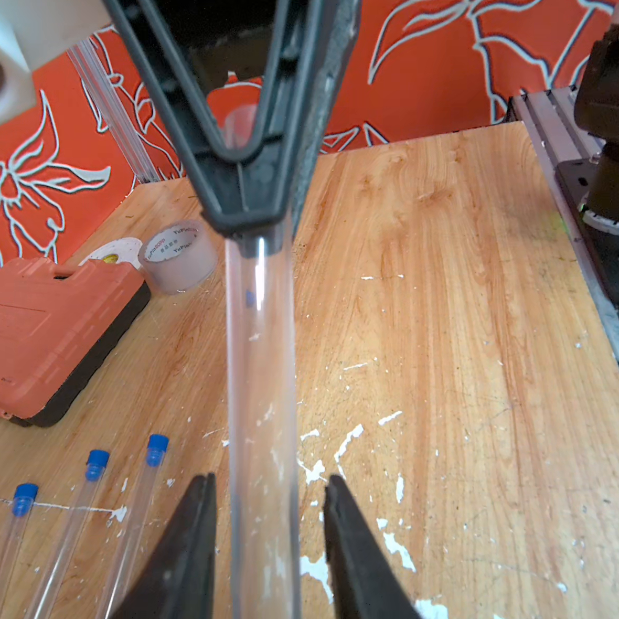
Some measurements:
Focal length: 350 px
> Suppose the camera faces due south. Is the blue stopper near (158, 440) on the west or east side of the test tube near (64, 556)?
1) west
2) east
1)
> If a card slides sideways across the lens and the test tube near (64, 556) is still visible after the blue stopper near (158, 440) is hidden, which side did the card come from, left or right?
1) left
2) right
2)
